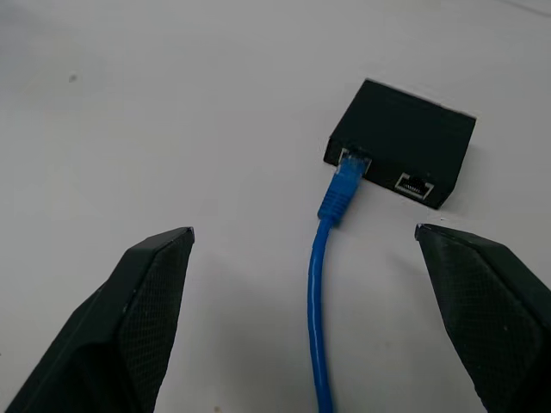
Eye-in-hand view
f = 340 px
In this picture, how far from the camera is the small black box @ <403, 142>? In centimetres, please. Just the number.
14.6
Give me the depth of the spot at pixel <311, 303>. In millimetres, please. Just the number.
123
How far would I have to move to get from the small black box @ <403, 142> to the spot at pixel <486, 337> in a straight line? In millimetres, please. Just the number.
95
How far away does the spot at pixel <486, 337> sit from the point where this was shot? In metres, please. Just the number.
0.069
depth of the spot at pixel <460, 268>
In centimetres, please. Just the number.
8.0
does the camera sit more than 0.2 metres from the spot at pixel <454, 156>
no
